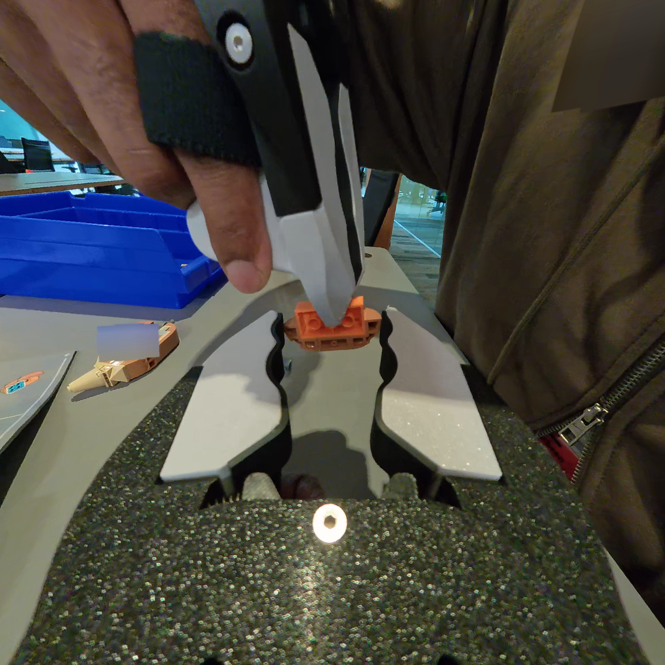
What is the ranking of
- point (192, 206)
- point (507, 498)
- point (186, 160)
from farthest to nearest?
point (192, 206) → point (186, 160) → point (507, 498)

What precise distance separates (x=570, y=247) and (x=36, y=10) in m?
0.251

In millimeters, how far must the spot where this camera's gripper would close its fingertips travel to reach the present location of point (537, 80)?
212

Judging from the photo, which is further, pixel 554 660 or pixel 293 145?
pixel 293 145

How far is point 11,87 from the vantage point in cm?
7.8

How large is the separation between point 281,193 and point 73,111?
0.062 m

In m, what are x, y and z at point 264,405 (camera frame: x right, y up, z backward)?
(-0.019, -0.020, -0.078)

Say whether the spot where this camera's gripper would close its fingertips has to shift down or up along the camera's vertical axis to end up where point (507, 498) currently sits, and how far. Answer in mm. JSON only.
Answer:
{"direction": "down", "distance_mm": 43}

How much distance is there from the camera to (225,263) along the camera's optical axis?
98 mm

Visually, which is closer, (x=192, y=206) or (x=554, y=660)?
(x=554, y=660)

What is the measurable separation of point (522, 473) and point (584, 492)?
7.50 inches

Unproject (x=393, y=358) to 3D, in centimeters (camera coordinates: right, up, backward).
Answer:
(2.1, -0.9, -9.5)

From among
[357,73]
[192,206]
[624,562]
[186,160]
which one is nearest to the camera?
[186,160]

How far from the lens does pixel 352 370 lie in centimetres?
27.9

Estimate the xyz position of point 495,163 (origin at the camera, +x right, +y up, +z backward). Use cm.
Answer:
(13.2, 13.6, -22.5)

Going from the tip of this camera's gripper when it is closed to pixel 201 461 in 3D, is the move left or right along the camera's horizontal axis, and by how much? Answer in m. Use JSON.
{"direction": "left", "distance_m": 0.029}

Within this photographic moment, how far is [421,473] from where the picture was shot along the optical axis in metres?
0.065

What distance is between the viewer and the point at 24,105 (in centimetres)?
8.2

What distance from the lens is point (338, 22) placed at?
3.83 inches

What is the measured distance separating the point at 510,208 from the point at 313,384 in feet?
0.708

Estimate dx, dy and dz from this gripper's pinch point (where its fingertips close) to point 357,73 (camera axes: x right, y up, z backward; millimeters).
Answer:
(21, 198, -79)

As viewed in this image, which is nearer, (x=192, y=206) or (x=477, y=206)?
(x=192, y=206)

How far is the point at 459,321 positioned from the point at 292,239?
0.275 metres

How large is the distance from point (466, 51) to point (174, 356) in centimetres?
35.8

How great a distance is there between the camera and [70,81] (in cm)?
6.9

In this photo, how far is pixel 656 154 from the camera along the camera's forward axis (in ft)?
0.464

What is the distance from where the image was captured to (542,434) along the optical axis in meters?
0.212
